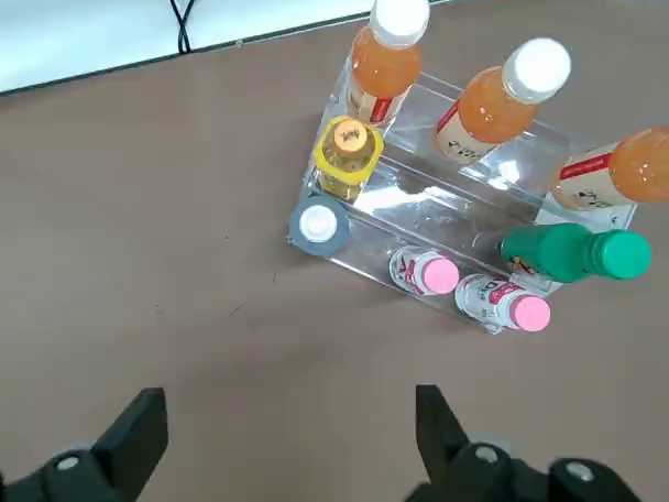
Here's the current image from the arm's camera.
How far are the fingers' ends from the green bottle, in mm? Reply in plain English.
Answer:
Straight-line range from the fingertips to the green bottle: 386 mm.
